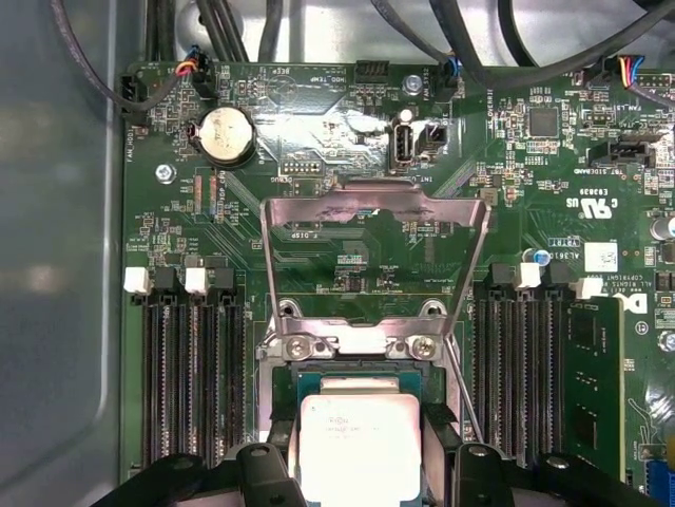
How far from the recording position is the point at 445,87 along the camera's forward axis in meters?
0.15

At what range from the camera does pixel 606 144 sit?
0.15m

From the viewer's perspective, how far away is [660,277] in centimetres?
16.2

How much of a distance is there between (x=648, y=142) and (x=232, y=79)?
16.6cm

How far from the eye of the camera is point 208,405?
15.6 cm

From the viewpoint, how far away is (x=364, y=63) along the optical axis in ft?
0.52

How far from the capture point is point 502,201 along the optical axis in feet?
0.53

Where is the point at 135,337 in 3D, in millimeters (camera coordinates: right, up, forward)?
(-76, -30, 156)

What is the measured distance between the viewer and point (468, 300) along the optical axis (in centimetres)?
16.1

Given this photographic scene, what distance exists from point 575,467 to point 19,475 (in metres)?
0.14

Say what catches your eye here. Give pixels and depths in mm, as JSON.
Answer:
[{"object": "coin cell battery", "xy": [224, 135], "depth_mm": 155}, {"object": "cpu", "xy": [360, 449], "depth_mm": 143}, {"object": "metal-framed socket", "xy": [354, 343], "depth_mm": 155}]

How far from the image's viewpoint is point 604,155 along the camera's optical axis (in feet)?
0.51

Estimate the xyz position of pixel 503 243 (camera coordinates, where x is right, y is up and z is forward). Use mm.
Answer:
(65, 6, 162)

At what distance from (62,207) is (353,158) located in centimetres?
10.0

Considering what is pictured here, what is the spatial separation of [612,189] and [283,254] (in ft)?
0.43
